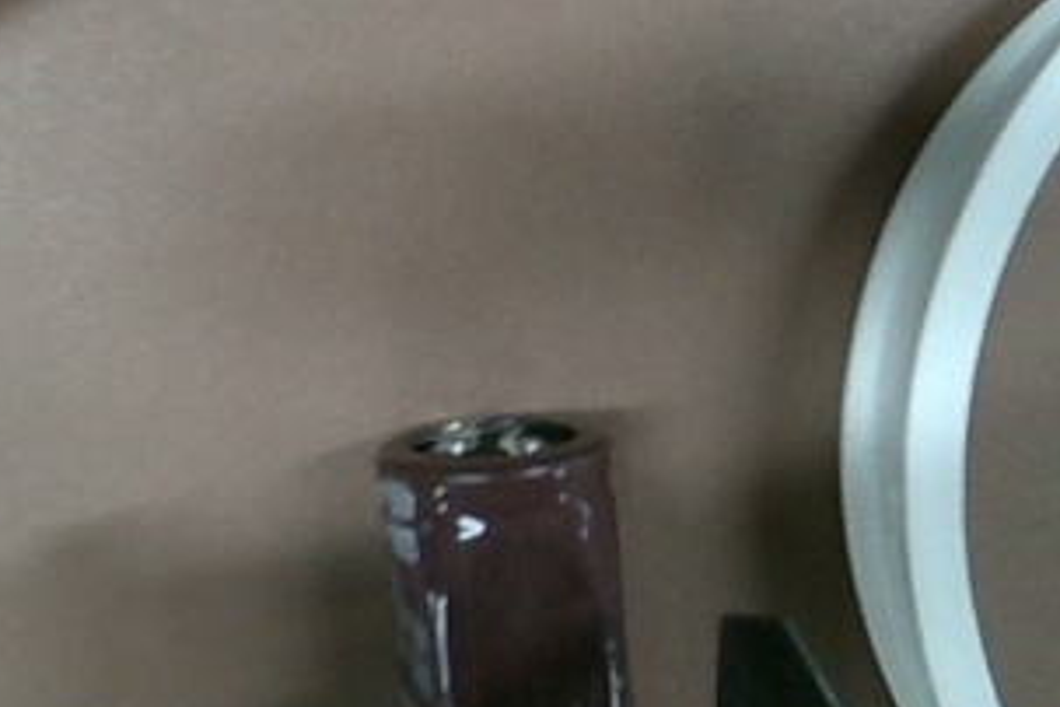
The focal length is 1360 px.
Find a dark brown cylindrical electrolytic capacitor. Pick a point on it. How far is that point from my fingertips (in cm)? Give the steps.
Where the fingertips would meet: at (317, 688), depth ~ 16.4 cm
Dark brown cylindrical electrolytic capacitor: at (498, 502), depth ~ 16.2 cm
Forward = object depth - fingertip depth = 16.2 - 16.4 = -0.2 cm
Right of the fingertips ~ 2.2 cm
Down from the fingertips ~ -2.3 cm
Straight-line distance = sqrt(forward**2 + right**2 + down**2) = sqrt((-0.2)**2 + 2.2**2 + (-2.3)**2) = 3.2 cm
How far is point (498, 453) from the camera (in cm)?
16.8
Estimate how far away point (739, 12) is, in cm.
18.5
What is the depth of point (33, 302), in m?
0.185
